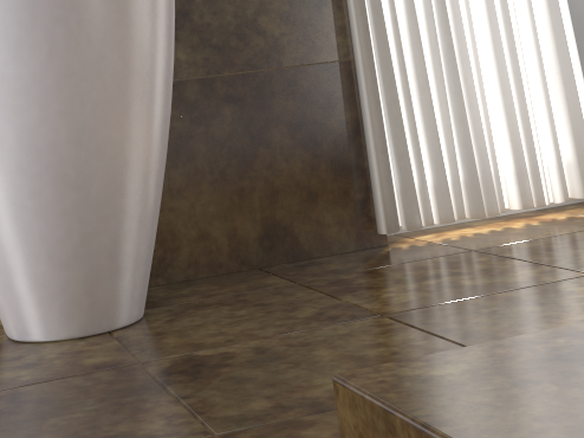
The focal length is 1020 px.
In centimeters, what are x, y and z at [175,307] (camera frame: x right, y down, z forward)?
(-19, 13, 171)

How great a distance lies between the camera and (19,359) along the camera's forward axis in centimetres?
148

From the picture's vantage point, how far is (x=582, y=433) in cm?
58

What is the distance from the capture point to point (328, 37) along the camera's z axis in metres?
2.01

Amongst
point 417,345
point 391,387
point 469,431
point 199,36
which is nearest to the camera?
point 469,431

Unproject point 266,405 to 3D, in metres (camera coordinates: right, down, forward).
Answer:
(-0.03, 0.18, 1.15)

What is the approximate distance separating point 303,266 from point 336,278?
16 centimetres

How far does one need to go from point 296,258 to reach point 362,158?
0.23 m

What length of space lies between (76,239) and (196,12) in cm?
59

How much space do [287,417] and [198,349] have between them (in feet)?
1.11

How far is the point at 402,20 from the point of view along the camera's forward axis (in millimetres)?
2014

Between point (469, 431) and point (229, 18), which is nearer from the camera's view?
point (469, 431)

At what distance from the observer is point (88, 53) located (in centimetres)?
144

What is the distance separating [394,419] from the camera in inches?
25.8

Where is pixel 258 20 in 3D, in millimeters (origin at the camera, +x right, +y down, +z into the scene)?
(-61, -369, 1962)

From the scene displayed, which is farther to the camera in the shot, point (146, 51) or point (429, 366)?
point (146, 51)

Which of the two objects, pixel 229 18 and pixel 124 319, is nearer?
pixel 124 319

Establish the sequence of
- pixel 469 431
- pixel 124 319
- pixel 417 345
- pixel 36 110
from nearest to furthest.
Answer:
pixel 469 431 < pixel 417 345 < pixel 36 110 < pixel 124 319

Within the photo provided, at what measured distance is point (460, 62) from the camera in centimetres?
206

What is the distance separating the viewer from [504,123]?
6.90 ft

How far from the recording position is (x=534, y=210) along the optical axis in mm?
2330

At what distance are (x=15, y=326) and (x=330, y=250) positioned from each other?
2.20 ft

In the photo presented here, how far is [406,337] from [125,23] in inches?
22.3
